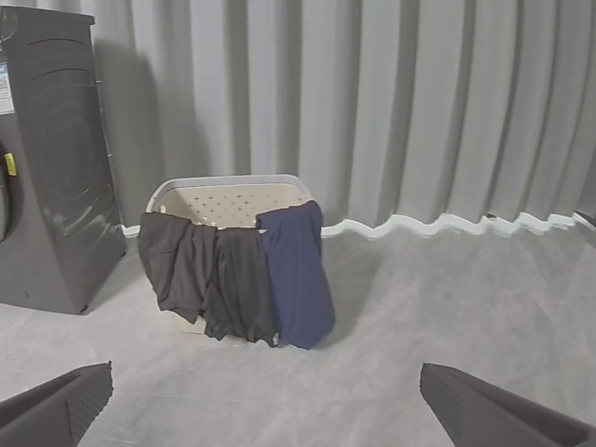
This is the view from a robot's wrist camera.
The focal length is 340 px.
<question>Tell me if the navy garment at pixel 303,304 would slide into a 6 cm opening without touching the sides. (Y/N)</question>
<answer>N</answer>
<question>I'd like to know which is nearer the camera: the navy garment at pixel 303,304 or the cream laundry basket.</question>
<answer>the navy garment</answer>
